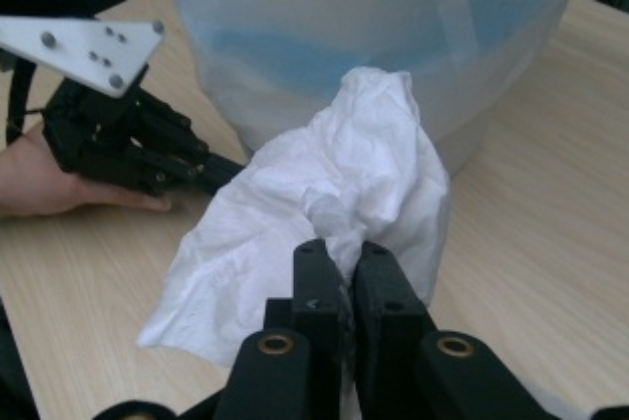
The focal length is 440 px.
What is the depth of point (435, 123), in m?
0.222
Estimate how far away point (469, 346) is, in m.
0.069
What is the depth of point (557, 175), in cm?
32.5
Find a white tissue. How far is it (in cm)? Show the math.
Pixel: (344, 183)
Endpoints: (179, 251), (444, 170)
Span in the image = sqrt((444 - 179)^2 + (251 - 170)^2) = 277 px
Actual span ≈ 8.2 cm
Depth = focal length * actual span / span in the image = 440 * 8.2 / 277 = 13.0 cm
